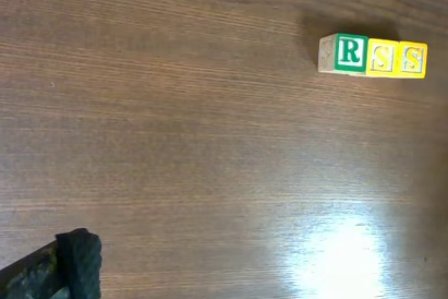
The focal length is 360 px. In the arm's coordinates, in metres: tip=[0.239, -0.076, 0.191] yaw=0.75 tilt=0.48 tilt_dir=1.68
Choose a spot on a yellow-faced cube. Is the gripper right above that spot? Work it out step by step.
Yellow-faced cube: pixel (384, 49)
Going straight down, the gripper lands at: (198, 145)
Error right in the image ≈ 0.152 m
Error up in the image ≈ 0.081 m
Image right, in the arm's axes = (cos(yaw), sin(yaw)) = (cos(0.75), sin(0.75)) = (0.732, 0.682)
Image up, in the arm's axes = (-sin(yaw), cos(yaw)) = (-0.682, 0.732)
Move = error right * image right + error up * image up = 0.152 * (0.732, 0.682) + 0.081 * (-0.682, 0.732) = (0.056, 0.163) m
New position = tip + move = (0.239, -0.076) + (0.056, 0.163) = (0.295, 0.087) m
Length of the move = sqrt(0.056^2 + 0.163^2) = 0.172 m
Lined up (within 0.02 m)? 0.172 >= 0.02, so no
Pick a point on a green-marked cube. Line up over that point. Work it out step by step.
Green-marked cube: pixel (342, 57)
Going straight down, the gripper lands at: (198, 145)
Error right in the image ≈ 0.113 m
Error up in the image ≈ 0.073 m
Image right, in the arm's axes = (cos(yaw), sin(yaw)) = (cos(0.75), sin(0.75)) = (0.732, 0.682)
Image up, in the arm's axes = (-sin(yaw), cos(yaw)) = (-0.682, 0.732)
Move = error right * image right + error up * image up = 0.113 * (0.732, 0.682) + 0.073 * (-0.682, 0.732) = (0.033, 0.131) m
New position = tip + move = (0.239, -0.076) + (0.033, 0.131) = (0.272, 0.055) m
Length of the move = sqrt(0.033^2 + 0.131^2) = 0.135 m
Lined up already (within 0.02 m)? 0.135 >= 0.02, so no
